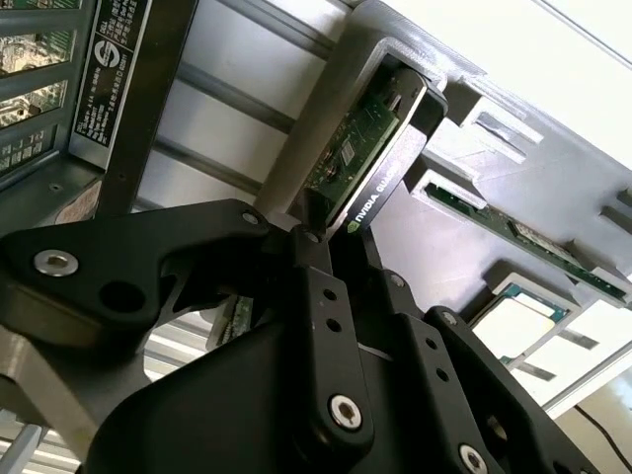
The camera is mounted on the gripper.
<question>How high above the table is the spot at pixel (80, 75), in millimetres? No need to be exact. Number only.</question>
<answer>22</answer>
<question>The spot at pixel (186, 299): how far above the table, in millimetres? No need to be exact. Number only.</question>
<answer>117</answer>
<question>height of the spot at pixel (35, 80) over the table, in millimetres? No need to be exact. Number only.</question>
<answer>54</answer>
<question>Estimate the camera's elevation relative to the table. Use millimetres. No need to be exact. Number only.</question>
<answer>197</answer>
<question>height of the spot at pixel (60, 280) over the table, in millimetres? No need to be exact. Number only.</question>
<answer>146</answer>
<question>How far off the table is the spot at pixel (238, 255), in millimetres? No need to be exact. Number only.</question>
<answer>106</answer>
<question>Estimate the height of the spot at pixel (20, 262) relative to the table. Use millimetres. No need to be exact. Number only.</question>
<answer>145</answer>
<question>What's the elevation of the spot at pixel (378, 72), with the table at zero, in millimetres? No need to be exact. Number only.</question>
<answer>43</answer>
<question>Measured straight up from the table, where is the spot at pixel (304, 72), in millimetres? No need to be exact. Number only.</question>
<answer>0</answer>
